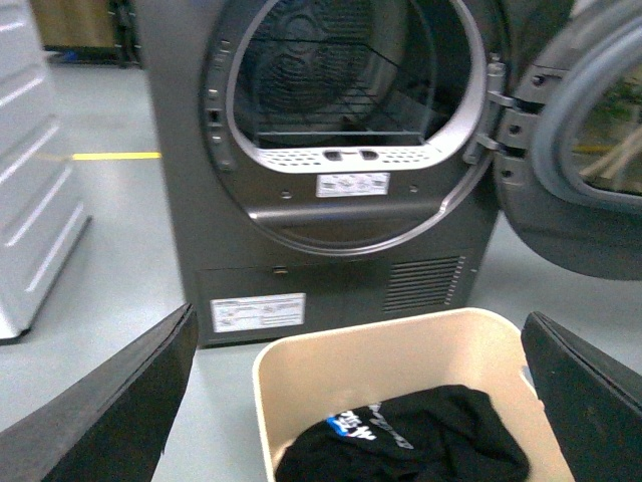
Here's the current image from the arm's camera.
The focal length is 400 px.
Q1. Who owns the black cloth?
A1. I can't tell from the photo who owns it.

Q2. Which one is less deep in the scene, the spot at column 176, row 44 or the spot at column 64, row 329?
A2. spot at column 176, row 44

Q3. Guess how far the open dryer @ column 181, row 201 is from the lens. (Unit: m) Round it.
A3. 0.60

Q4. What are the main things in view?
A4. An open dryer, a beige bin, black cloth, white drawers or panels, and dark gripper fingers.

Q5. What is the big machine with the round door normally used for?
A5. It is normally used for drying clothes.

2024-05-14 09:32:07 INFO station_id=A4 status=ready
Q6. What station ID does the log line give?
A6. A4

